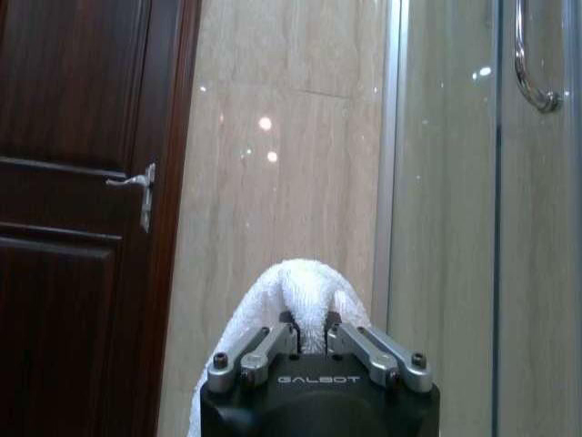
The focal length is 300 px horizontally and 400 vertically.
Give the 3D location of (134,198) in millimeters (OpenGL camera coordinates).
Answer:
(-465, 43, -841)

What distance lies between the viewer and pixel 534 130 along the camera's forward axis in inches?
13.87

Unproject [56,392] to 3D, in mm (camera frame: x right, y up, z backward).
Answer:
(-650, -355, -789)

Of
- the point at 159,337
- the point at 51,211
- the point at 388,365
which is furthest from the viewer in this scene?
the point at 51,211

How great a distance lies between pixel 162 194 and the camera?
0.731 metres

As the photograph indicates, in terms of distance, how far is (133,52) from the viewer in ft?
2.884

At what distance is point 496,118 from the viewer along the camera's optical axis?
1.275 ft

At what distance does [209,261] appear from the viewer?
739mm

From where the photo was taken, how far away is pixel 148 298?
707mm

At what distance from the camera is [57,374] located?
792mm

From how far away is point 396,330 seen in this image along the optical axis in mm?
718

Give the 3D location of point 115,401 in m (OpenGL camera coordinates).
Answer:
(-0.492, -0.373, -0.793)

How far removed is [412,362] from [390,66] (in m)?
0.783

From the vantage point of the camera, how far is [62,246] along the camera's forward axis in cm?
82.1

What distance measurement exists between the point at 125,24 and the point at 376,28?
2.441ft

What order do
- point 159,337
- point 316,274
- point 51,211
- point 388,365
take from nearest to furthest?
point 388,365, point 316,274, point 159,337, point 51,211

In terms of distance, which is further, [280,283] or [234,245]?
[234,245]

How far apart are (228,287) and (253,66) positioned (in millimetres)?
442

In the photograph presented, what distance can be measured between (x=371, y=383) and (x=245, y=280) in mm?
639

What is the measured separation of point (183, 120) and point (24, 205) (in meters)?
0.513

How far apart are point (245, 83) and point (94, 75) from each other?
473 mm

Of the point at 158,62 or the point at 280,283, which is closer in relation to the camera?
the point at 280,283
